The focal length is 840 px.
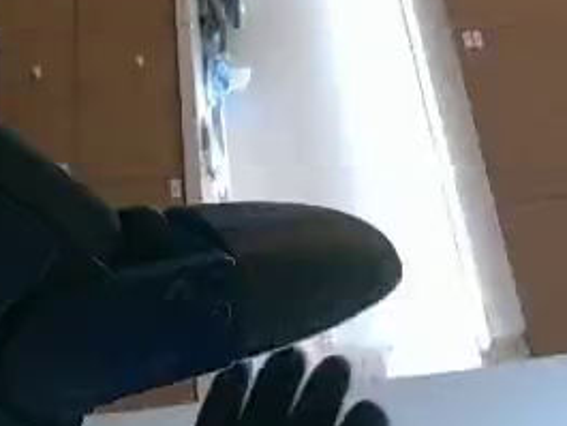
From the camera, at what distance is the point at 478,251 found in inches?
71.36

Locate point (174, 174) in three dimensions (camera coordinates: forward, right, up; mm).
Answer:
(1779, -230, 84)

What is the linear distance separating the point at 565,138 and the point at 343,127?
0.61 metres

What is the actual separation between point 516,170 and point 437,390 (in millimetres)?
803

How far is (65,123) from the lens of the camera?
5.922 feet

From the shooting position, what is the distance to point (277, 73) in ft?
7.40

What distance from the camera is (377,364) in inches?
77.43

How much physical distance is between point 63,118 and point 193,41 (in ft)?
1.17

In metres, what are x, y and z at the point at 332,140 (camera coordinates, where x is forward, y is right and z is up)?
(2.182, 0.128, 0.193)

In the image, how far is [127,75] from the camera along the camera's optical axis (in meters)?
1.87

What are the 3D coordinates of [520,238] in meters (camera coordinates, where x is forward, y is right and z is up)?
(1.700, 0.476, -0.048)

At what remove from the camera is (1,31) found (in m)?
1.89

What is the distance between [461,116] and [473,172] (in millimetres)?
134

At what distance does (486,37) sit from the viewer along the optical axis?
6.167ft

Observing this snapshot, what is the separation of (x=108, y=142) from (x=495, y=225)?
0.83 metres

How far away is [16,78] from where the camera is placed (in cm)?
183.7

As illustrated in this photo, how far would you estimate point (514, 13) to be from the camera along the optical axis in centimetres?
189.7
